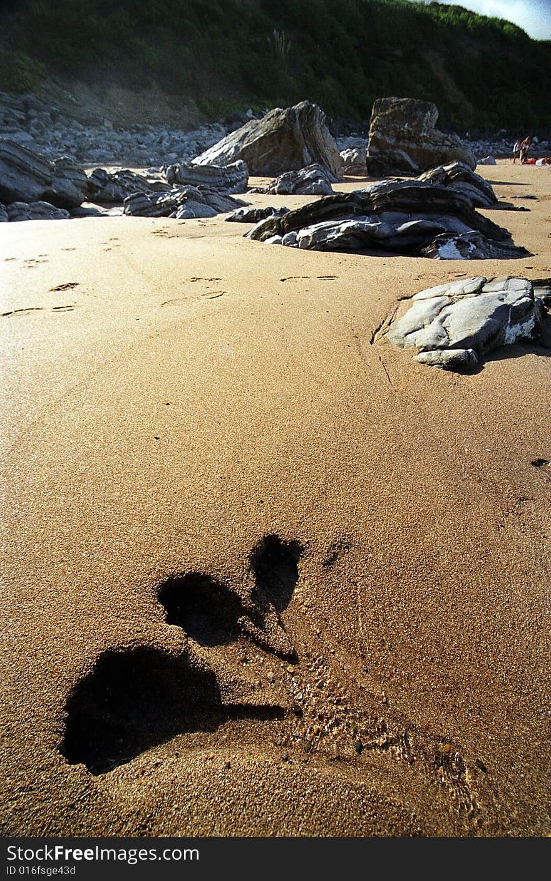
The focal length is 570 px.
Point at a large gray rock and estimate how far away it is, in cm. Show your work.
Position in the image: (391, 223)
Edges: (246, 233), (524, 249)
Size in the image = √((524 - 246)² + (249 - 233)²) = 278 px
Physical size ≈ 240.0 cm
Depth = focal length · physical size / size in the image = 570 · 240.0 / 278 = 492.1 cm
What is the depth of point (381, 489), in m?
1.761
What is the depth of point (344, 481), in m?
1.771
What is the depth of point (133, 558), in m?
1.476
